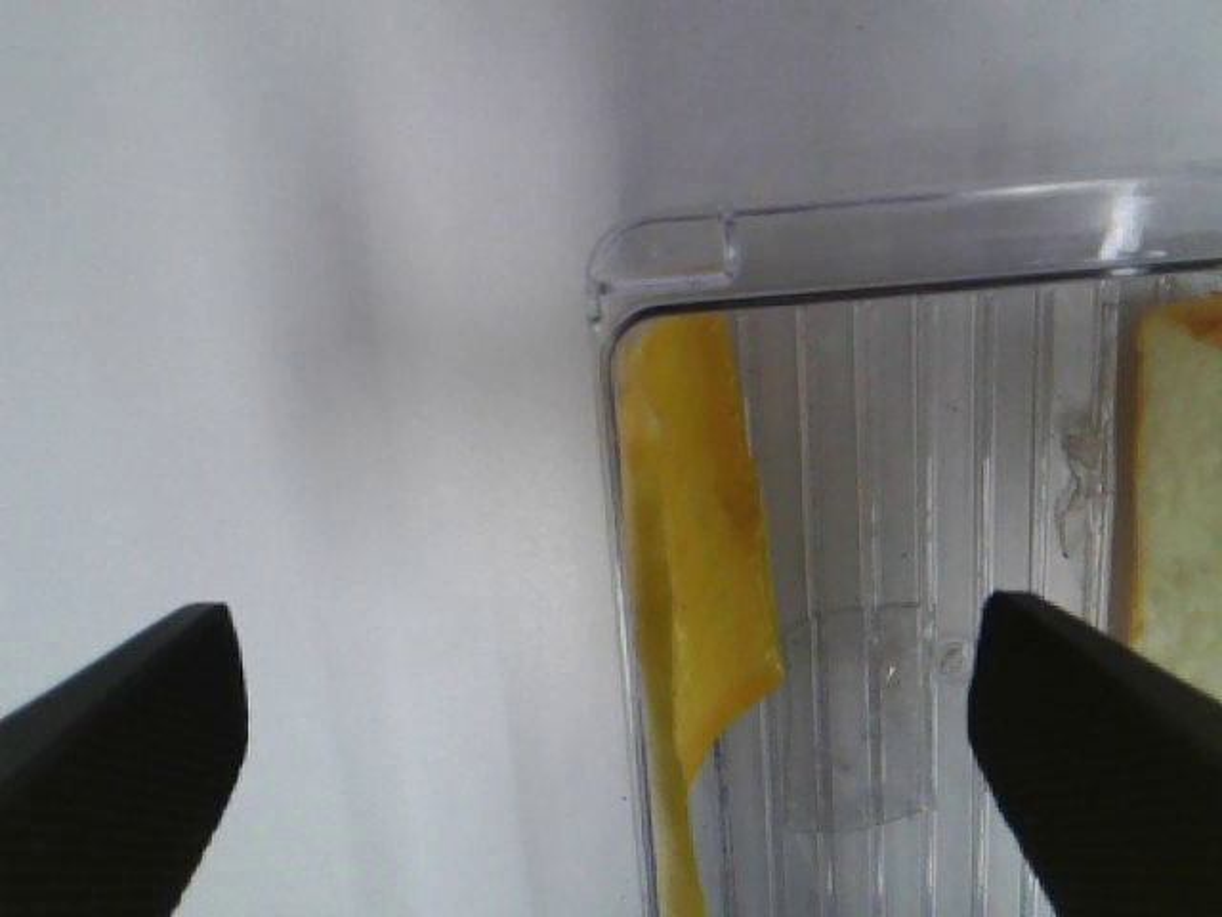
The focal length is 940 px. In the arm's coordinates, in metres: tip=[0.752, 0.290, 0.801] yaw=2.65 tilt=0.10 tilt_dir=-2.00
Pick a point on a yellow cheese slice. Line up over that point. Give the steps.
Yellow cheese slice: pixel (694, 514)
Going straight down, the gripper lands at: (603, 481)
Gap right in the image ~ 0.015 m
Gap up in the image ~ 0.007 m, ignoring height (the point only appears below the landing spot because of the viewpoint)
Image right, in the arm's axes = (cos(yaw), sin(yaw)) = (cos(2.65), sin(2.65)) = (-0.882, 0.472)
Image up, in the arm's axes = (-sin(yaw), cos(yaw)) = (-0.472, -0.882)
Move = gap right * image right + gap up * image up = 0.015 * (-0.882, 0.472) + 0.007 * (-0.472, -0.882) = (-0.017, 0.001) m
Target = tip + move = (0.752, 0.290) + (-0.017, 0.001) = (0.735, 0.291) m
Distance to move = sqrt((-0.017)**2 + 0.001**2) = 0.017 m
Already lined up (within 0.02 m)? 0.017 < 0.02, so yes
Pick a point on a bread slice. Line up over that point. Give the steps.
Bread slice: pixel (1177, 583)
Going straight down, the gripper lands at: (603, 481)
Gap right in the image ~ 0.104 m
Gap up in the image ~ -0.010 m
Image right, in the arm's axes = (cos(yaw), sin(yaw)) = (cos(2.65), sin(2.65)) = (-0.882, 0.472)
Image up, in the arm's axes = (-sin(yaw), cos(yaw)) = (-0.472, -0.882)
Move = gap right * image right + gap up * image up = 0.104 * (-0.882, 0.472) + (-0.010) * (-0.472, -0.882) = (-0.087, 0.058) m
Target = tip + move = (0.752, 0.290) + (-0.087, 0.058) = (0.665, 0.348) m
Distance to move = sqrt((-0.087)**2 + 0.058**2) = 0.105 m
Already lined up (within 0.02 m)? 0.105 >= 0.02, so no
